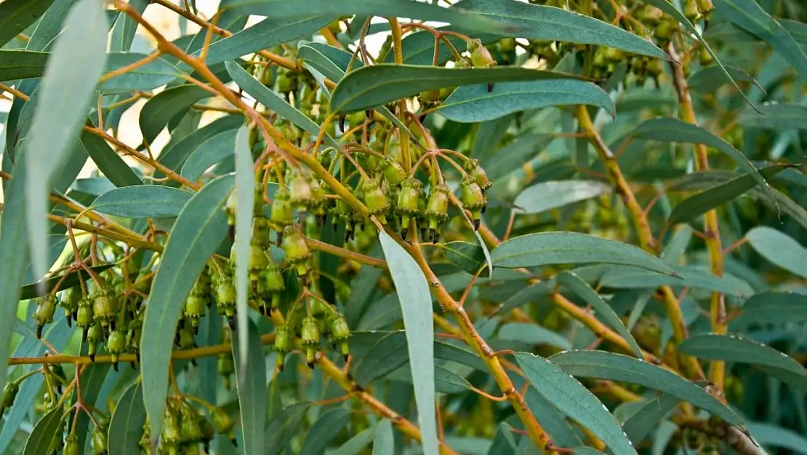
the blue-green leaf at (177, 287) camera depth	45 cm
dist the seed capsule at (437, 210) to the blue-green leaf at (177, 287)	11 cm
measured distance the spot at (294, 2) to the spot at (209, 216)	8 cm
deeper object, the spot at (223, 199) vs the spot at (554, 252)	The spot at (554, 252)
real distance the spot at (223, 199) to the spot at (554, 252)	17 cm
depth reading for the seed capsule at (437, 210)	50 cm
